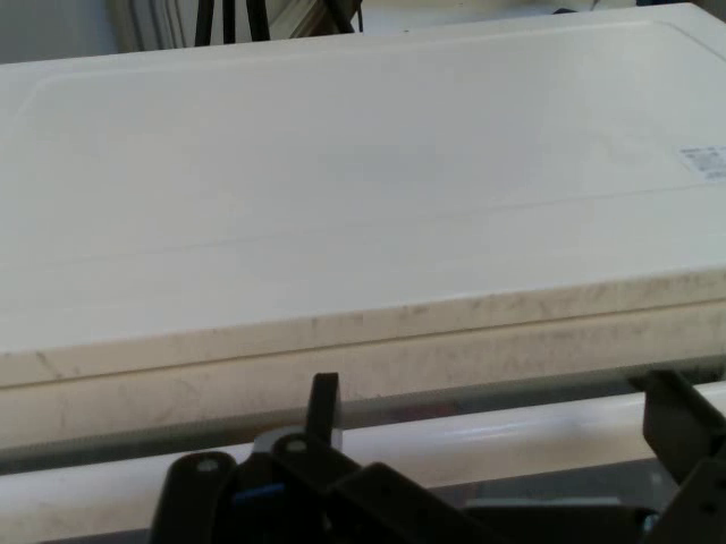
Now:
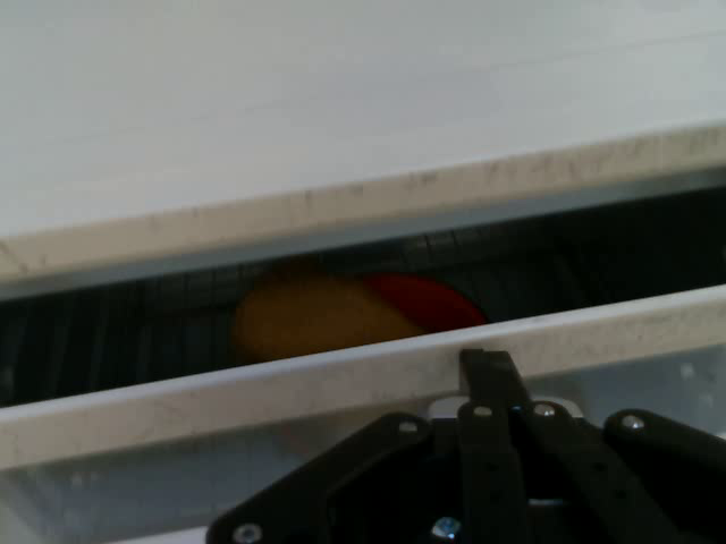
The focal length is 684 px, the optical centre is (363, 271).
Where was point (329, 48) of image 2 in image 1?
[335, 182]
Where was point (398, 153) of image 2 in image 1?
[394, 286]
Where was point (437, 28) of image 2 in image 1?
[430, 169]
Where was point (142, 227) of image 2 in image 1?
[167, 344]
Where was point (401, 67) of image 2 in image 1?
[398, 204]
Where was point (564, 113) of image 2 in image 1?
[537, 258]
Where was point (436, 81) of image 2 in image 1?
[428, 219]
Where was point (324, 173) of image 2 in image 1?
[330, 302]
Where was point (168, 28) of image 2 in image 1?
[193, 154]
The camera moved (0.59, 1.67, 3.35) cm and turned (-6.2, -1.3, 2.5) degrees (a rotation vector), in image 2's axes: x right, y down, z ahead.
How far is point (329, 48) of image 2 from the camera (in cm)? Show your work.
Same point in image 1: (335, 182)
Lens distortion: small
Corrected for the turn = (335, 182) rotated by (6.2, 1.3, -2.5) degrees = (345, 106)
Parallax in y = 106 - 48 = 58 px
Pixels from centre = 106 - 271 = -165 px
Depth = (focal length * move down - pixels from centre * move ahead) / parallax = (684 * 1.67 - (-165) * 3.35) / 58 = (1142.28 - (-552.75)) / 58 = 1695.03 / 58 = 29.2 cm
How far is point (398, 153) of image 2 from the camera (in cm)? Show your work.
Same point in image 1: (394, 286)
Lens distortion: small
Corrected for the turn = (394, 286) rotated by (6.2, 1.3, -2.5) degrees = (409, 210)
Parallax in y = 210 - 153 = 57 px
Pixels from centre = 210 - 271 = -61 px
Depth = (focal length * move down - pixels from centre * move ahead) / parallax = (684 * 1.67 - (-61) * 3.35) / 57 = (1142.28 - (-204.35)) / 57 = 1346.63 / 57 = 23.6 cm
